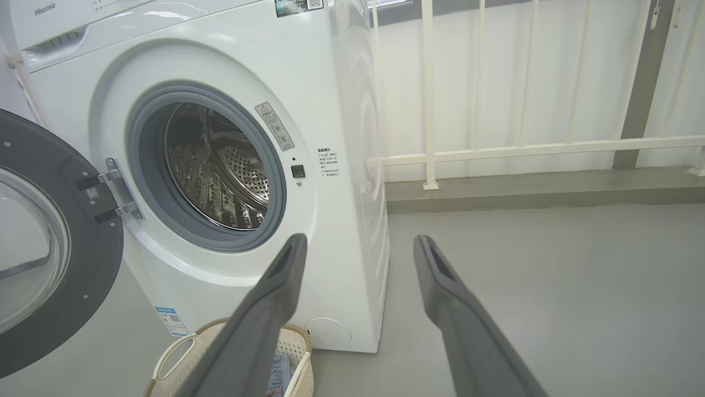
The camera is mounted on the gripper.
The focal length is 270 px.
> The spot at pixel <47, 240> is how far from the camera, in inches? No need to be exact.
18 in
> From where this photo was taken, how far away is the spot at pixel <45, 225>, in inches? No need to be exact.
18 in
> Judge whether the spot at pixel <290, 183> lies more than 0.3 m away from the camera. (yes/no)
yes
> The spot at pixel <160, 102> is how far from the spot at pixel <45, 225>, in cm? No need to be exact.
29 cm
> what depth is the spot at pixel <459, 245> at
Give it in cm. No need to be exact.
100 cm
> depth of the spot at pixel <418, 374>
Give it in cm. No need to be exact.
59 cm
